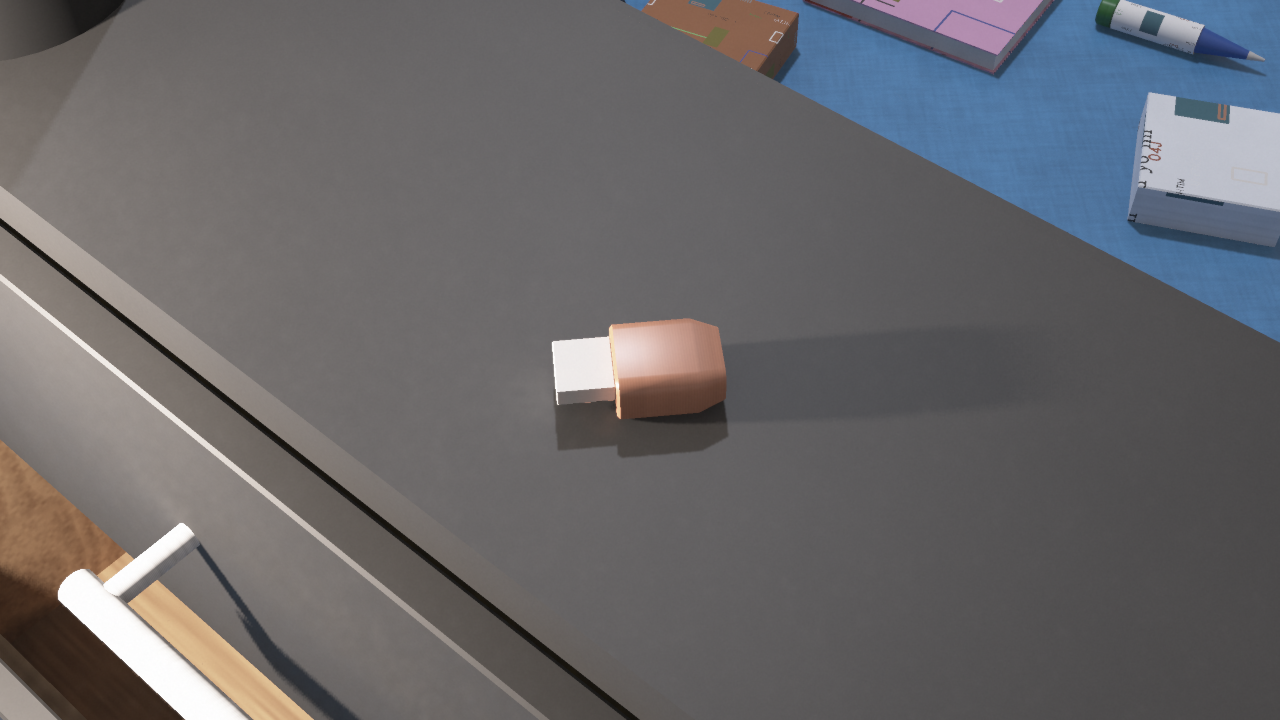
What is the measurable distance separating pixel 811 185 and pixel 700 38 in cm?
53.5

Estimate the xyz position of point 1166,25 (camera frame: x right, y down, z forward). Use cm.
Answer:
(31.3, -19.9, 90.7)

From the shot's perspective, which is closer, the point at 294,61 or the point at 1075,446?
the point at 1075,446

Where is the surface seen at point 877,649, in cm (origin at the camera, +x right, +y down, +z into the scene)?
(4.5, 5.5, 29.2)

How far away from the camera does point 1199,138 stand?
0.827 m

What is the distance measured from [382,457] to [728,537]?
7.5cm

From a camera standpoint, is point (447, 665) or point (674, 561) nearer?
point (674, 561)

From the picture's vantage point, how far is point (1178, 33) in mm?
905

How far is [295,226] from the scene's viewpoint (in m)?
0.369

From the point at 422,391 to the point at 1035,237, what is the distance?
0.149 metres

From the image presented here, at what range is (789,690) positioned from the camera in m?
0.287

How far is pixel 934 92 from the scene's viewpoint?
0.896 m

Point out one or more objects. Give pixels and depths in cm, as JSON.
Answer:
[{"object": "marker", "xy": [1168, 30], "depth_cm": 90.7}]

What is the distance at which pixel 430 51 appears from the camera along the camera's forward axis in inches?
16.21

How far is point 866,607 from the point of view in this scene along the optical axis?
298mm

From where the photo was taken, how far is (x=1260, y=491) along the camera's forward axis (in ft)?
1.032

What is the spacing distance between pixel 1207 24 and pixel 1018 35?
0.392 ft
